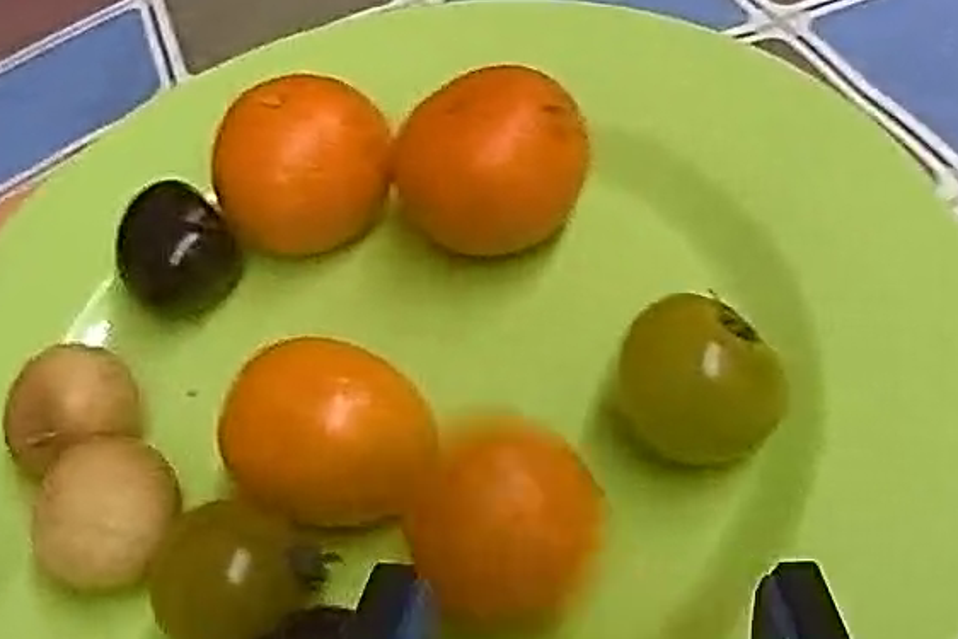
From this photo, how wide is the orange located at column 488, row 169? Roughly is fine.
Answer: Approx. 39 mm.
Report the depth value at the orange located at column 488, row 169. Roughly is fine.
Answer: Approx. 197 mm.
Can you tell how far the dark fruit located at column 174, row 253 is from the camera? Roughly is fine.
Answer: Approx. 205 mm.
